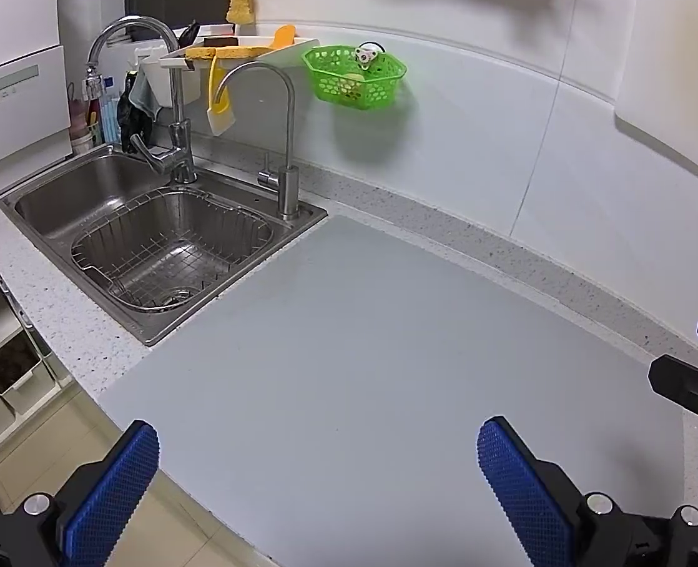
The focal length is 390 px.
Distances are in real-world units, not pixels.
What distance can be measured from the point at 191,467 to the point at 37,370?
3.755 ft

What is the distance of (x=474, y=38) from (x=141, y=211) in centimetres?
67.6

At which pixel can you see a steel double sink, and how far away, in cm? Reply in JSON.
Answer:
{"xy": [153, 243], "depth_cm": 73.4}

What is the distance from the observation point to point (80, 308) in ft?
1.434

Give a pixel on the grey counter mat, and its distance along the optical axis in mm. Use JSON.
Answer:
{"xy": [378, 361], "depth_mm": 439}

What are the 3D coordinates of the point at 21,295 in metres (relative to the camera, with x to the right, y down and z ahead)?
(-0.506, 0.006, 0.438)

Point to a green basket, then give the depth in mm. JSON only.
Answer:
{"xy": [354, 77], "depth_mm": 482}

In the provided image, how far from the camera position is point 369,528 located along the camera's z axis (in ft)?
0.947

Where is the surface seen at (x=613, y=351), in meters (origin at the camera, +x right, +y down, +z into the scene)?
(0.432, 0.097, 0.508)

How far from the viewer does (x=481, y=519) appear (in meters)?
0.303

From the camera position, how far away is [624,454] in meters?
0.365

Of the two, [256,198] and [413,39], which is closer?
[413,39]

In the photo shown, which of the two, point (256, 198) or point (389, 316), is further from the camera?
point (256, 198)

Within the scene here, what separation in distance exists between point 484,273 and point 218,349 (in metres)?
0.429

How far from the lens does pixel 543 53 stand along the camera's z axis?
41.3 cm

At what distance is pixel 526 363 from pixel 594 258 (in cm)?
21.9

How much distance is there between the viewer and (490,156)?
54.0 cm

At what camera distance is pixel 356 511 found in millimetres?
300

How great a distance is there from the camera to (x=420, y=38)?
0.492m

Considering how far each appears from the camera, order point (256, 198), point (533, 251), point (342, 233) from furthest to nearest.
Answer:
point (256, 198) > point (342, 233) > point (533, 251)
